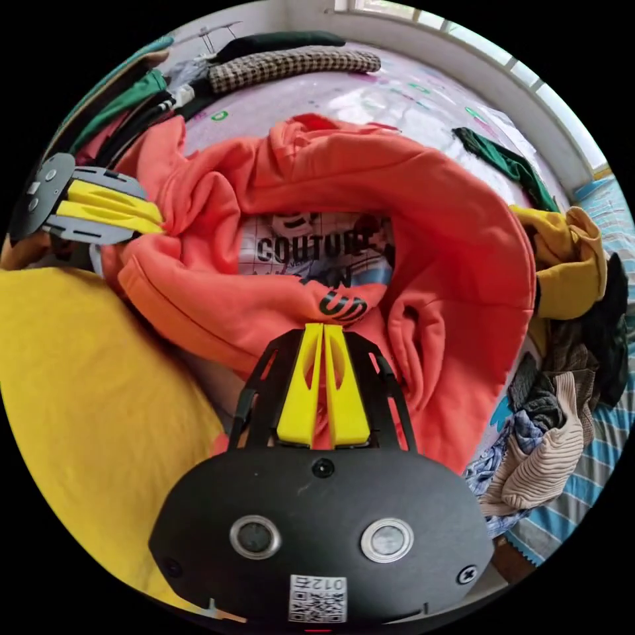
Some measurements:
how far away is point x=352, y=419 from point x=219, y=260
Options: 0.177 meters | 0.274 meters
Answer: 0.274 meters
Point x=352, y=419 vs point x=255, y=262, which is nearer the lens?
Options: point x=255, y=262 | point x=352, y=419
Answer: point x=352, y=419
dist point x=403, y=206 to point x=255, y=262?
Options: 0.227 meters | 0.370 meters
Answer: 0.227 meters
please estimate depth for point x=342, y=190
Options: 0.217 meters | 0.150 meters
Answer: 0.217 meters
